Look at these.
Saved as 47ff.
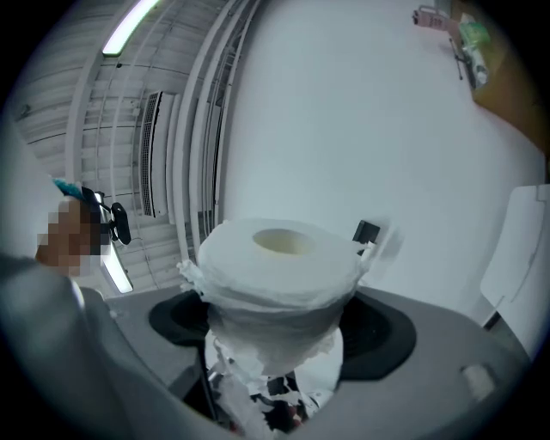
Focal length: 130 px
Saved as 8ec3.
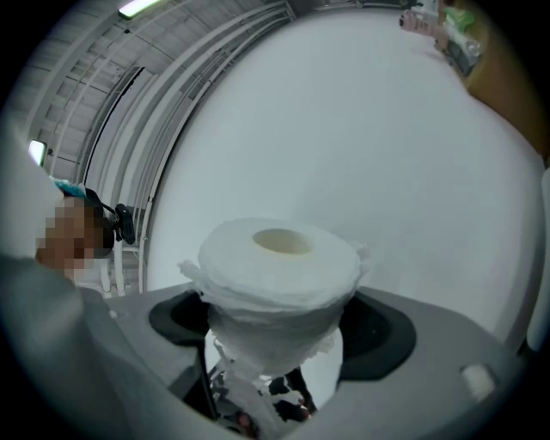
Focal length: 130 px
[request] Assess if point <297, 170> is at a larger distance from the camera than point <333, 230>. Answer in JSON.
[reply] {"estimate": true}
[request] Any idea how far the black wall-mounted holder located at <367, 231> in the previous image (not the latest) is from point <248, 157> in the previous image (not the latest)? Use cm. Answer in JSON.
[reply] {"estimate_cm": 110.6}
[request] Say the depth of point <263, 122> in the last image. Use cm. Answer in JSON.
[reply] {"estimate_cm": 46.1}
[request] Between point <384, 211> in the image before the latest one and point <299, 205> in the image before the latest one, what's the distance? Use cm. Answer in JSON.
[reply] {"estimate_cm": 49.5}
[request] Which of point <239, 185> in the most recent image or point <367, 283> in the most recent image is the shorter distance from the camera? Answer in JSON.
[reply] {"estimate": "point <367, 283> in the most recent image"}
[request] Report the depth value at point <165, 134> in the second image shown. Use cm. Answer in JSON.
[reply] {"estimate_cm": 96.2}
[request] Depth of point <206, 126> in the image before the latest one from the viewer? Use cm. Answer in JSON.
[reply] {"estimate_cm": 120.9}
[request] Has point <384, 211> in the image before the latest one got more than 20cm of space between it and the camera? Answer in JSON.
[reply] {"estimate": true}
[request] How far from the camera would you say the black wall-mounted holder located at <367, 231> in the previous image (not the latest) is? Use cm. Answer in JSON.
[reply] {"estimate_cm": 57.4}
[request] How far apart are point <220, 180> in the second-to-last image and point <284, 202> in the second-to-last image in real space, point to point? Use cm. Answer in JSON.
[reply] {"estimate_cm": 109.6}
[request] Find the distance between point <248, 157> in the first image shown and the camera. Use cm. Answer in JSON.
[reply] {"estimate_cm": 113.1}
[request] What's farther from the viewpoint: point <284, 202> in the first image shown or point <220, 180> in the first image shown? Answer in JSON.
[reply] {"estimate": "point <220, 180> in the first image shown"}
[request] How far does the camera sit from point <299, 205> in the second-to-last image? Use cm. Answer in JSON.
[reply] {"estimate_cm": 84.6}
